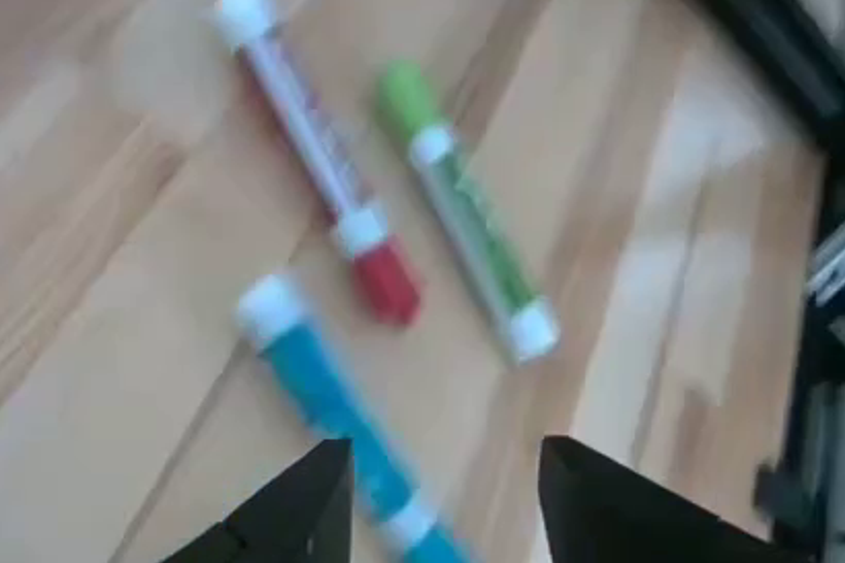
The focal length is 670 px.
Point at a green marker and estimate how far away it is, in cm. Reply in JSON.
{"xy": [522, 316], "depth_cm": 25.4}
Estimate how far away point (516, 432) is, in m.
0.260
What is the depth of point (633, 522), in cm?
7.5
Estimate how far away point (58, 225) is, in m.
0.188
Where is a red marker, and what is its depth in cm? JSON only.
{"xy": [244, 11], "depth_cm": 21.4}
